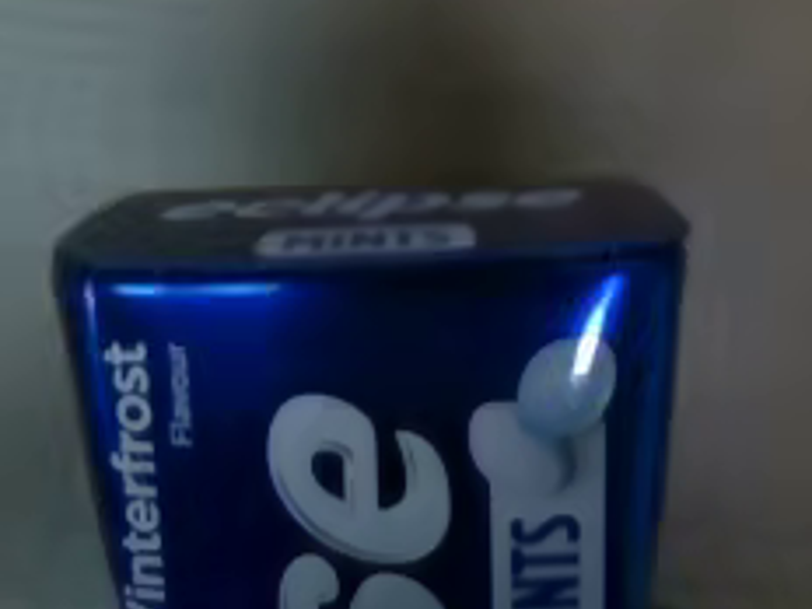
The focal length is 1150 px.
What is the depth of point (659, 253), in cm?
6.1
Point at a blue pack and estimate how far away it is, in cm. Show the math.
Pixel: (376, 358)
Endpoints: (106, 533), (652, 533)
Size in the image = 652 - 106 = 546 px
Physical size ≈ 3.1 cm
Depth = focal length · physical size / size in the image = 1150 · 3.1 / 546 = 6.5 cm
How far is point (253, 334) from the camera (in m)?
0.061
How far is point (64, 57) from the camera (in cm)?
13.6
